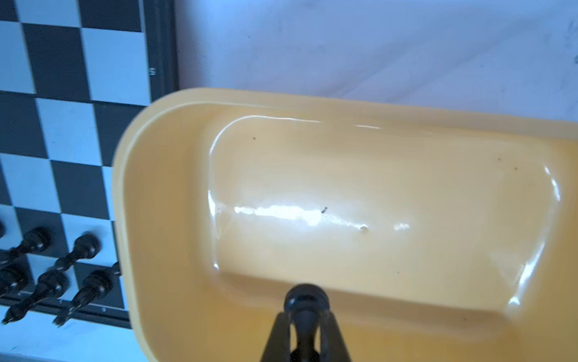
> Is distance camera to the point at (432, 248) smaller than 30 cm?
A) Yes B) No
A)
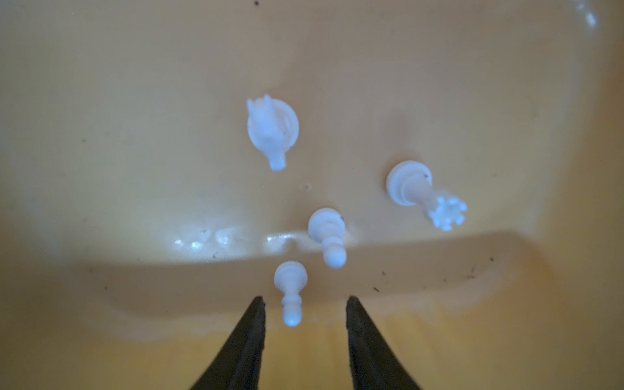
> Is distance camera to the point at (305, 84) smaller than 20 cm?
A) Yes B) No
A)
